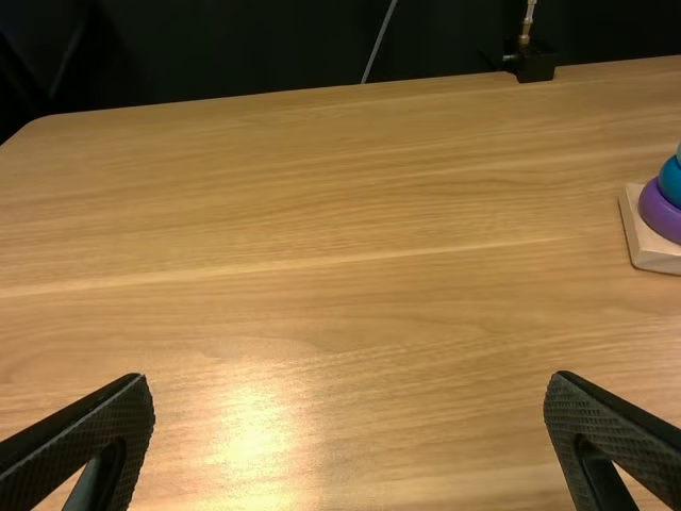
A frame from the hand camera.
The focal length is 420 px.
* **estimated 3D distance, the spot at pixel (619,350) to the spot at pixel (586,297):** 4.2 centimeters
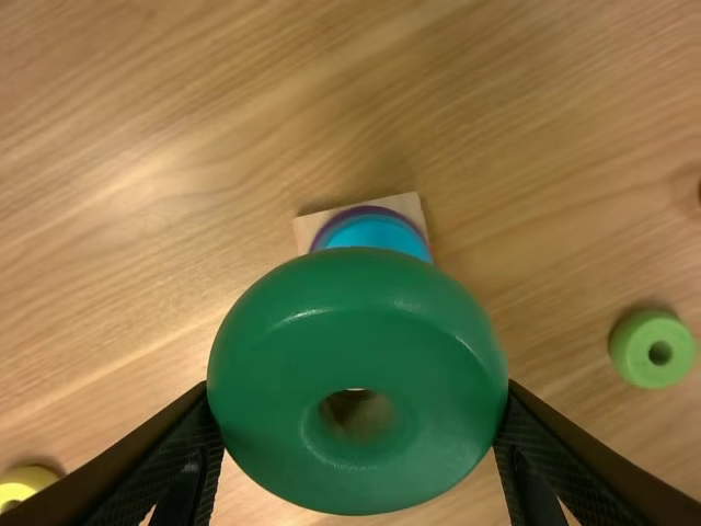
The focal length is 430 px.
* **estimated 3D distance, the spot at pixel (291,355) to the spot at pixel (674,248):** 33.2 centimeters
